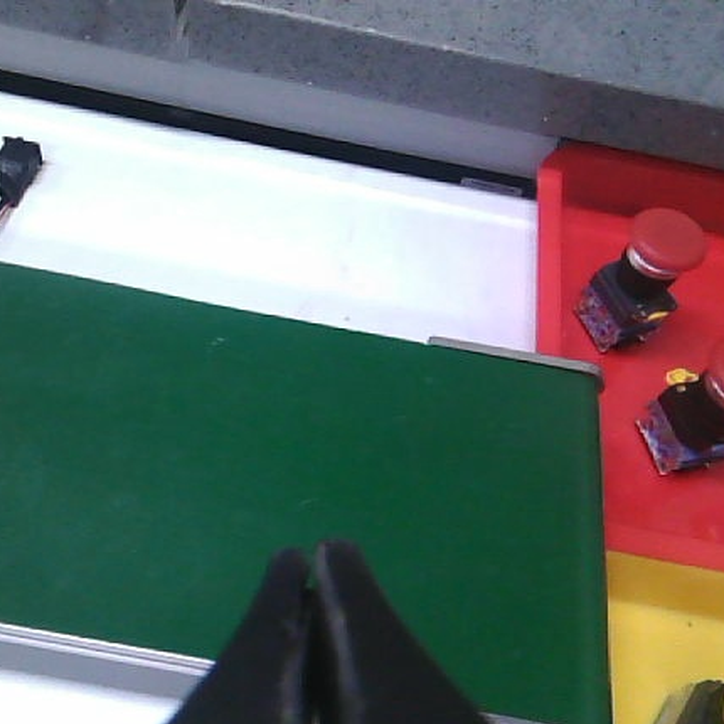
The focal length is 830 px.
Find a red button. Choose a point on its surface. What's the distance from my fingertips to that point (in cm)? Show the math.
Where the fingertips would meet: at (327, 612), depth ≈ 11.7 cm
Red button: at (669, 239), depth ≈ 39.3 cm
Forward = object depth − fingertip depth = 39.3 − 11.7 = 27.6 cm
Right of the fingertips ≈ 16.8 cm
Down from the fingertips ≈ -10.0 cm
Total distance = √(forward² + right² + down²) = √(27.6² + 16.8² + (-10.0)²) = 33.8 cm
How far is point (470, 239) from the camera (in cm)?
48.8
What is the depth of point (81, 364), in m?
0.33
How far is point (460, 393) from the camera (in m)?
0.35
